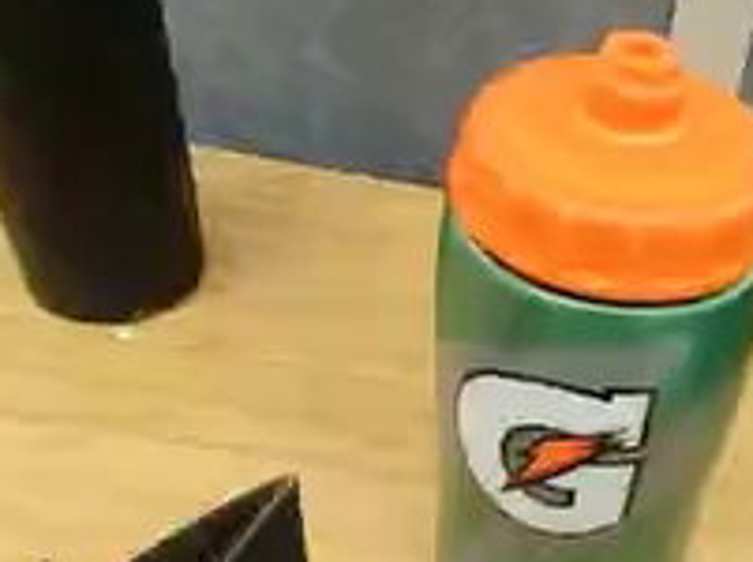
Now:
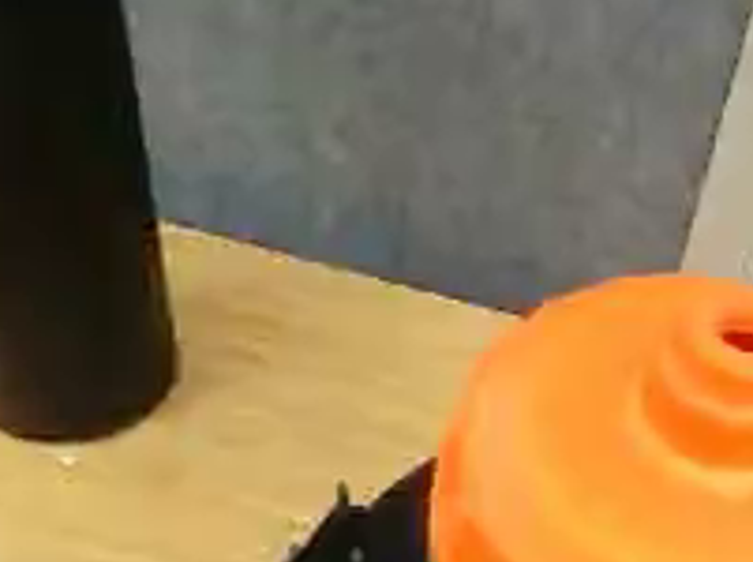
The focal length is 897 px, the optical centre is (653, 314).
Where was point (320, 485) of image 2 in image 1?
[337, 344]
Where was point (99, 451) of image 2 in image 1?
[146, 327]
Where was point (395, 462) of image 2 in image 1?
[410, 323]
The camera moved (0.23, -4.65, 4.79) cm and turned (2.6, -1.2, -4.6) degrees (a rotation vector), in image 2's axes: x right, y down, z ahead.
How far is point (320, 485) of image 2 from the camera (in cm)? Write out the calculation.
Match in image 1: (337, 344)
Lens distortion: small
Without the rotation = (337, 344) rotated by (-2.6, 1.2, 4.6) degrees = (354, 360)
Disparity in y = 360 - 485 = -125 px
Pixels from centre = 360 - 314 = 46 px
Depth = (focal length * move down - pixels from centre * move ahead) / disparity = (897 * (-4.65) - 46 * 4.79) / (-125) = (-4171.05 - 220.34) / (-125) = -4391.39 / (-125) = 35.1 cm
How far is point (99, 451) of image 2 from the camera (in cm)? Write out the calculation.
Match in image 1: (146, 327)
Lens distortion: small
Without the rotation = (146, 327) rotated by (-2.6, 1.2, 4.6) degrees = (169, 328)
Disparity in y = 328 - 451 = -123 px
Pixels from centre = 328 - 314 = 14 px
Depth = (focal length * move down - pixels from centre * move ahead) / disparity = (897 * (-4.65) - 14 * 4.79) / (-123) = (-4171.05 - 67.06) / (-123) = -4238.11 / (-123) = 34.5 cm
